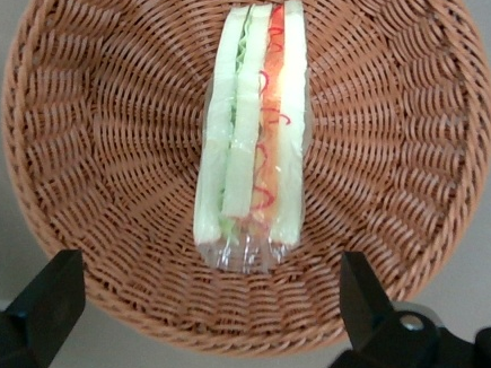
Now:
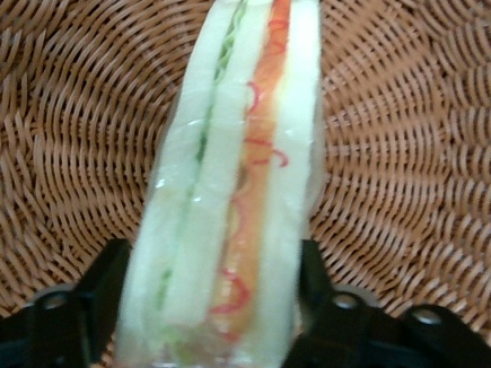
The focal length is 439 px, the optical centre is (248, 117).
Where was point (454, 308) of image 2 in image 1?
[404, 236]
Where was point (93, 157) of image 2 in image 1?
[138, 129]
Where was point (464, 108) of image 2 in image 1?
[412, 89]
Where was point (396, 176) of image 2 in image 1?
[363, 140]
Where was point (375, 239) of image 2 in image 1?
[348, 188]
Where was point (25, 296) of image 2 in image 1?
[91, 231]
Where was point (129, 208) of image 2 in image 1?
[165, 167]
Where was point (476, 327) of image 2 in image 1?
[418, 247]
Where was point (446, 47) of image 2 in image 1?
[397, 45]
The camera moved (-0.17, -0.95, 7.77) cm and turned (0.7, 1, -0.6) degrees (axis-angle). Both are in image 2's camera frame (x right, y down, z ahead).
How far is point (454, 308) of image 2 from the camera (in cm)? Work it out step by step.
In image 1: (404, 236)
Lens distortion: small
Corrected for the turn = (404, 236) rotated by (-0.7, -1, 0.6) degrees = (395, 243)
Parallax in y = 243 - 308 = -65 px
Pixels from centre = 243 - 117 = 126 px
Depth = (focal length * move down - pixels from centre * move ahead) / parallax = (439 * (-0.95) - 126 * 7.77) / (-65) = (-417.05 - 979.02) / (-65) = -1396.07 / (-65) = 21.5 cm
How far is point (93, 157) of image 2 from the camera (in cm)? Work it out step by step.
In image 1: (138, 129)
Lens distortion: small
Corrected for the turn = (138, 129) rotated by (-0.7, -1, 0.6) degrees = (130, 133)
Parallax in x = 130 - 93 = 37 px
Pixels from centre = 130 - 248 = -118 px
Depth = (focal length * move right - pixels from centre * move ahead) / parallax = (439 * (-0.17) - (-118) * 7.77) / 37 = (-74.63 - (-916.86)) / 37 = 842.23 / 37 = 22.8 cm
